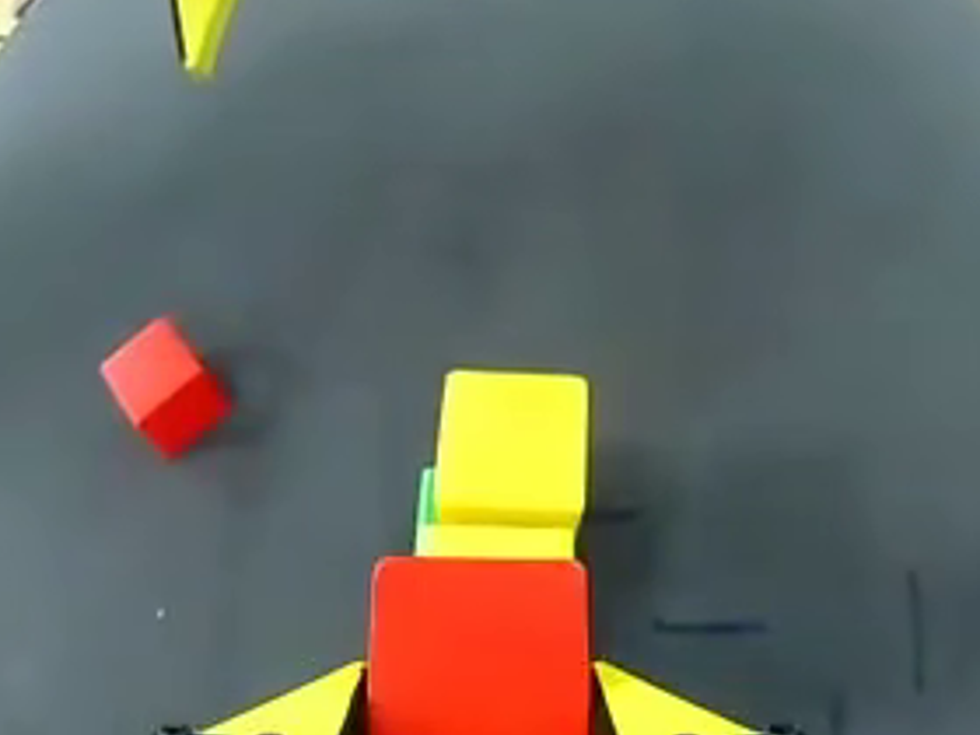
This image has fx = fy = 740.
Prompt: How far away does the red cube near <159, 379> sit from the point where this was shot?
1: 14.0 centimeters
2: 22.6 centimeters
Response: 2

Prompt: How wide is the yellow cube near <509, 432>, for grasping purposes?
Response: 3.0 centimeters

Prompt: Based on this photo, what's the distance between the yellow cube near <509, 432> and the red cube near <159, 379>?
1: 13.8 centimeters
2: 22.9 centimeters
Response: 1

